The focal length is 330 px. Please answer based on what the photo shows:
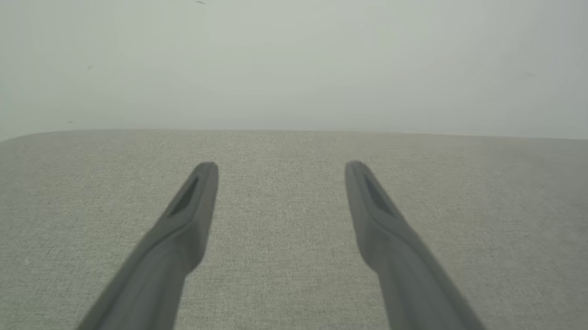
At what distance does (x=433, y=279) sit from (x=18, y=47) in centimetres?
76.0

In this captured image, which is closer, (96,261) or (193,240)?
(193,240)

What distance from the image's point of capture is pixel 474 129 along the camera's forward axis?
71.5 cm

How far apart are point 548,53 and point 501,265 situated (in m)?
0.581

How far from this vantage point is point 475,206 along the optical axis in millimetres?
340

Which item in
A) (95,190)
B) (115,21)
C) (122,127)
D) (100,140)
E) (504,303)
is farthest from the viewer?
(122,127)

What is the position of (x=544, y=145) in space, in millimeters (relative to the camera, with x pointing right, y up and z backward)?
(381, 30, -489)

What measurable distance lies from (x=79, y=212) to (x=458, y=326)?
0.338 m

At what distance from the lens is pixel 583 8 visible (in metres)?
0.591

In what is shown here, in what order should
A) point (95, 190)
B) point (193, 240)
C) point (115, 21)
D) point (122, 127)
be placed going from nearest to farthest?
1. point (193, 240)
2. point (95, 190)
3. point (115, 21)
4. point (122, 127)

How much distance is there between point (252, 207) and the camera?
1.056 feet

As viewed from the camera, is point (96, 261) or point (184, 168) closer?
point (96, 261)

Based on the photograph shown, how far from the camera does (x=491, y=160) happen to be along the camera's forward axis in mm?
433

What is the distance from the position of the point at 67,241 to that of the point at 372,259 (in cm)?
28.8

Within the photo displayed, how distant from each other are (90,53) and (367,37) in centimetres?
50.8

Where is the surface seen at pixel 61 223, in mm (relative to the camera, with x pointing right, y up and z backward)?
(-211, -53, -291)

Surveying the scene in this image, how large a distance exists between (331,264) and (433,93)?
52.3cm

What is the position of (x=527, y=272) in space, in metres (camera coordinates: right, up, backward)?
(0.194, -0.090, -0.271)

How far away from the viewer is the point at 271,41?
0.584 metres

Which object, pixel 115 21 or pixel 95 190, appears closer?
pixel 95 190

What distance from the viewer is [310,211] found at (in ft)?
1.052

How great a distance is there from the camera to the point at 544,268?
276 millimetres

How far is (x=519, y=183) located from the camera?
386 mm
